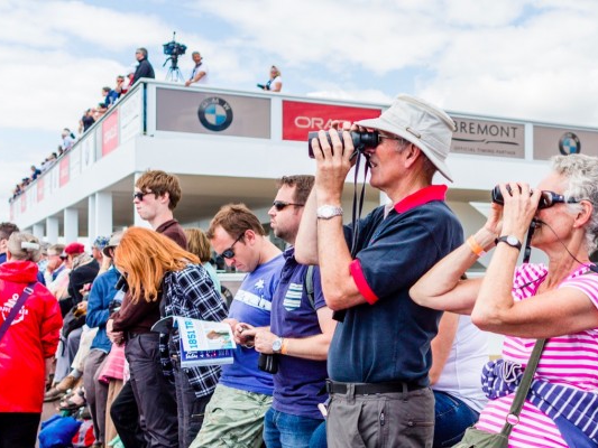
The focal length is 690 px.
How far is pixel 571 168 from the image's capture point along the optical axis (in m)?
2.14

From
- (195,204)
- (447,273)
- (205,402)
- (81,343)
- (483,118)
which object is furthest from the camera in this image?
(195,204)

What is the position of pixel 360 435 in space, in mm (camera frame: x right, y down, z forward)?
(194, 666, 2184)

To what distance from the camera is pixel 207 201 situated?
17581 mm

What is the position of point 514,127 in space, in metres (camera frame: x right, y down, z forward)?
(4.70, -2.12, 15.21)

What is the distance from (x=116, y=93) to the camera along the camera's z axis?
636 inches

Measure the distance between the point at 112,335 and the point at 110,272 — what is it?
1.44m

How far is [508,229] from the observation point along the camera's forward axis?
203 cm

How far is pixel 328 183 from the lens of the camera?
89.9 inches

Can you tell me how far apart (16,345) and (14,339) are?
0.04 metres

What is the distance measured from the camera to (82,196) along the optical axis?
15.8 m

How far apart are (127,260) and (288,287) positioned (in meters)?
1.46

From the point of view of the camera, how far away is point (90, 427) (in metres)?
6.19

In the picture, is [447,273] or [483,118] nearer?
[447,273]

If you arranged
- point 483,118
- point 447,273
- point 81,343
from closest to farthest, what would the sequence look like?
point 447,273, point 81,343, point 483,118

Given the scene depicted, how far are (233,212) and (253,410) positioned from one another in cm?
113

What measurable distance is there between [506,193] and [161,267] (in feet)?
8.42

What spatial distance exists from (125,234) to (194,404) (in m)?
1.14

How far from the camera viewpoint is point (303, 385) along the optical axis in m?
2.98

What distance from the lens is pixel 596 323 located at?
195cm

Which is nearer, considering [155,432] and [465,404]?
[465,404]

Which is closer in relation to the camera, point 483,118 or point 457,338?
point 457,338

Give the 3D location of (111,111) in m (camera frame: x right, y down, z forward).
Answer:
(-3.60, -2.17, 13.23)
